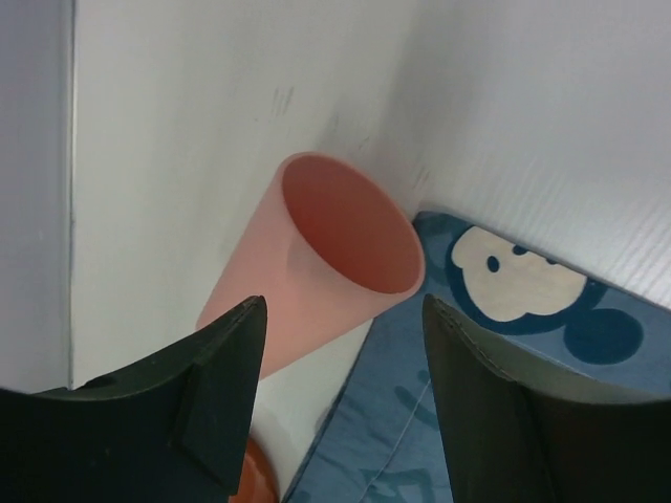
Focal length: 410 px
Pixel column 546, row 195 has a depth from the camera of 0.198 metres.
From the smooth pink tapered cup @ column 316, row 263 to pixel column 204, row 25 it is 0.173 metres.
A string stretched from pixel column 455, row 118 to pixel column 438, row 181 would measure 0.032 metres.
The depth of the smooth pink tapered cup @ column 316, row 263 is 0.161 metres.
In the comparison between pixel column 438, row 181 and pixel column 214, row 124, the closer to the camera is pixel column 438, row 181.
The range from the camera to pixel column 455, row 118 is 0.203 metres.
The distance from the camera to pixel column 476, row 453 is 0.088 metres.
